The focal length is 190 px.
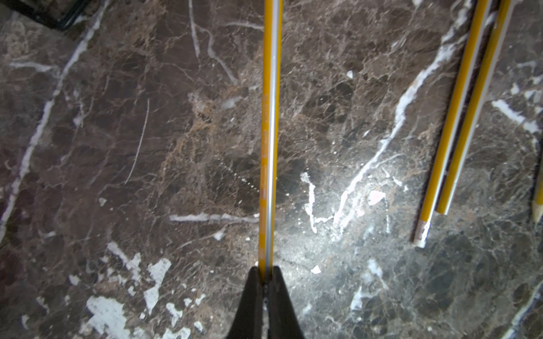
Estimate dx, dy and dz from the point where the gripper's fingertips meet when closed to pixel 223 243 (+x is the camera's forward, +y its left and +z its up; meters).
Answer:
(0.062, 0.034, -0.007)

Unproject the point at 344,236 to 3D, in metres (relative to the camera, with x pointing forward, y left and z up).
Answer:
(0.153, -0.064, -0.050)

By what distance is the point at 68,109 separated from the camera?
15.1 cm

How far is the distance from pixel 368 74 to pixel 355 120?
0.108 ft

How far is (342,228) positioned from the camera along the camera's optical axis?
0.153 metres

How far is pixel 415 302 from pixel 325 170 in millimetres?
128

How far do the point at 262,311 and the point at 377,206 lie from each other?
0.124 meters

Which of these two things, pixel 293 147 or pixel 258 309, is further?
pixel 293 147

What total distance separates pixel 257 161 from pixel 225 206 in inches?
1.70

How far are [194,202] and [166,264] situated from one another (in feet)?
0.187

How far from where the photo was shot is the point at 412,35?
0.139 meters

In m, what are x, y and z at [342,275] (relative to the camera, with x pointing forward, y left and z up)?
(0.156, -0.063, -0.081)

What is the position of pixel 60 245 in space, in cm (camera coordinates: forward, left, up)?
(16.2, 17.5, -6.1)

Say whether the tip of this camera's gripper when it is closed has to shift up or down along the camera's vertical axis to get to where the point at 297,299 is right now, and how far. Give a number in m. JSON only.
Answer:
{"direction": "down", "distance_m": 0.051}

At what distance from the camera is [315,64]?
0.467 ft

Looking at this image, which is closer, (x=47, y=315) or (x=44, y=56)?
(x=44, y=56)

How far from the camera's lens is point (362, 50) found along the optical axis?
141 millimetres

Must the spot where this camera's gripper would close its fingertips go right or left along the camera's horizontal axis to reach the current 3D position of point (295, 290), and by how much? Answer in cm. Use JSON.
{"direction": "right", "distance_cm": 2.5}

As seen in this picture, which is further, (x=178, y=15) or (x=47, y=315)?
(x=47, y=315)

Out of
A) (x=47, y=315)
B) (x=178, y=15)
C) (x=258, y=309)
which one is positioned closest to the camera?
(x=258, y=309)

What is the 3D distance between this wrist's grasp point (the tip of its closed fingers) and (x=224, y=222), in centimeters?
6.9

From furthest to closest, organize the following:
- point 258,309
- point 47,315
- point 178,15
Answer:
point 47,315 → point 178,15 → point 258,309

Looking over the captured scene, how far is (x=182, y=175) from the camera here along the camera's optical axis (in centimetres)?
15.3

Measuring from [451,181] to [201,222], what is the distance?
19.6 centimetres

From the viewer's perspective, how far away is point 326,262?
155 mm

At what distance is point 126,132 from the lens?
151 mm

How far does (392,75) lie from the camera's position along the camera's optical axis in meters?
0.142
